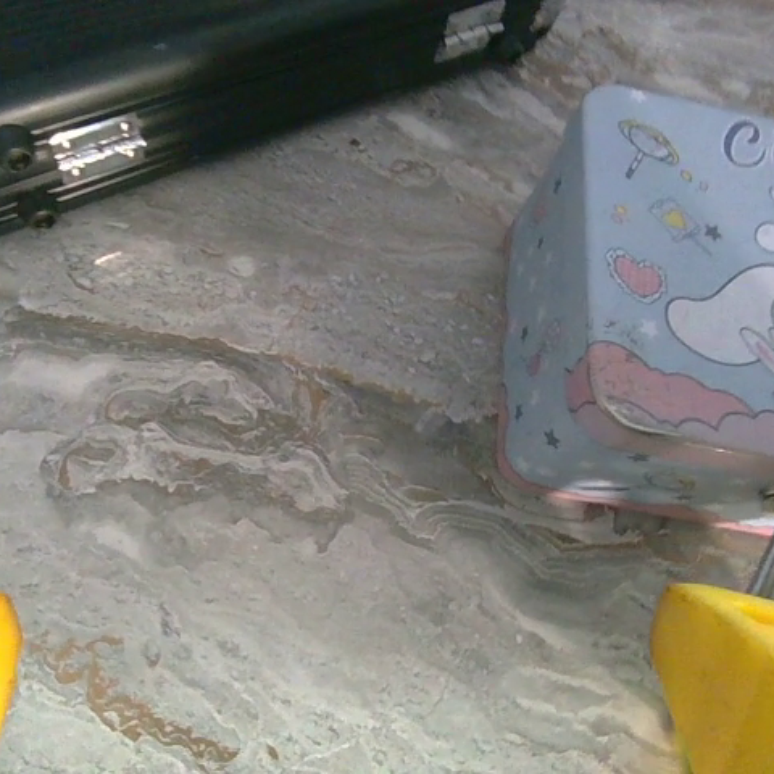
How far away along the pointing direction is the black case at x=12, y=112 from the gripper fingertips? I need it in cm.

14.7

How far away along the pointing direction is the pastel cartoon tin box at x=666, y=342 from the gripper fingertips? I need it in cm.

9.8

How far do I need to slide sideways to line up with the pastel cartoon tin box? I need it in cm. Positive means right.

9.5

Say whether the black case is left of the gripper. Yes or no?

yes

